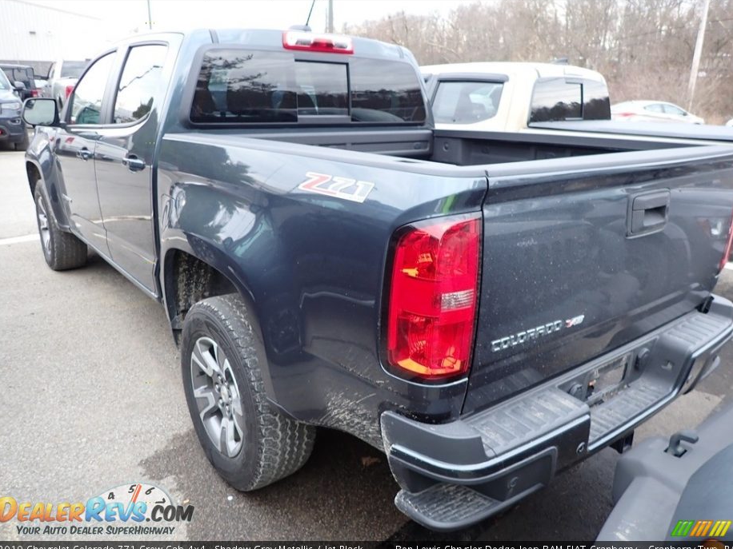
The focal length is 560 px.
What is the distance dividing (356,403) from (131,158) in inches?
80.4

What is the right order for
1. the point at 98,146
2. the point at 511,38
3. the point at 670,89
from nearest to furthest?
the point at 98,146, the point at 670,89, the point at 511,38

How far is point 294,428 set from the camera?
2.29m

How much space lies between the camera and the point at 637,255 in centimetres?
204

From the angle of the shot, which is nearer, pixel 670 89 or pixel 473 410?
pixel 473 410

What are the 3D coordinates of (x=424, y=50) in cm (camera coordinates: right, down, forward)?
(400, -1546, 3851)

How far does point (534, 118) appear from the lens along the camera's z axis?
18.9 feet

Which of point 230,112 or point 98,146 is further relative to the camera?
point 98,146

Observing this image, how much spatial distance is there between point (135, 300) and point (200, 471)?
2.42 meters

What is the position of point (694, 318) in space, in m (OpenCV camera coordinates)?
(1.48, 0.20, 2.53)

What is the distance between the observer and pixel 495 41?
123 feet

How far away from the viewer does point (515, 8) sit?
1422 inches

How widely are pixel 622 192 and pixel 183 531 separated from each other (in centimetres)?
216

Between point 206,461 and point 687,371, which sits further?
point 206,461

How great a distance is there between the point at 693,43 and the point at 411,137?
34943mm

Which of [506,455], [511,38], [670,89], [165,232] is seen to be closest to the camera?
[506,455]

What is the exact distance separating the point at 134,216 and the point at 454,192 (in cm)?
230

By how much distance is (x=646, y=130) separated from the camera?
4956 mm

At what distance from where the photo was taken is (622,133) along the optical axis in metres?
4.86

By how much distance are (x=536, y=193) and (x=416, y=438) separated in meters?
0.82

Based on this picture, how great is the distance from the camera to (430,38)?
1499 inches

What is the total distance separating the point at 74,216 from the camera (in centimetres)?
433

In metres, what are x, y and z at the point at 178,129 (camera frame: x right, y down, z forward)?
(-0.95, -0.73, 2.83)
